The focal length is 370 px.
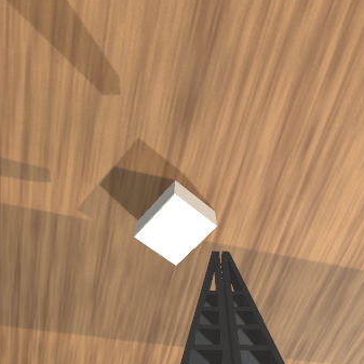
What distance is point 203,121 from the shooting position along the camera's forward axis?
14.9 centimetres

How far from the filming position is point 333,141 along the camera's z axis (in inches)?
5.93

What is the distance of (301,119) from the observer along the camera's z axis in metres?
0.147

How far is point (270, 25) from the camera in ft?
0.441

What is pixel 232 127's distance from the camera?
0.490 feet

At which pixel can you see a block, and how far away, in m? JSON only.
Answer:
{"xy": [175, 223], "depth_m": 0.152}

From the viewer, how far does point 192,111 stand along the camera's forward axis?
148mm

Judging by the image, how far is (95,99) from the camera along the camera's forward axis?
0.482 feet
